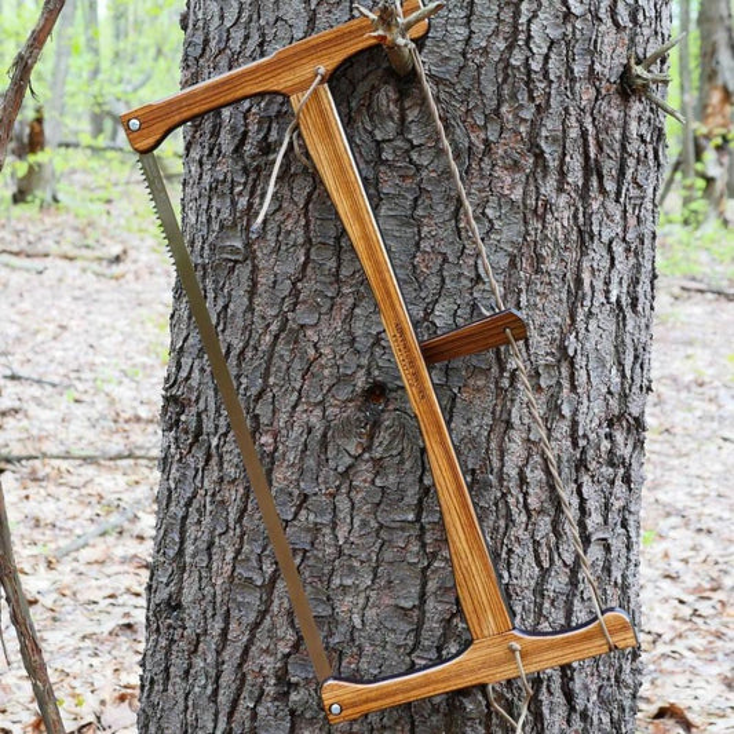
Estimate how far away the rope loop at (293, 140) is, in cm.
165.9
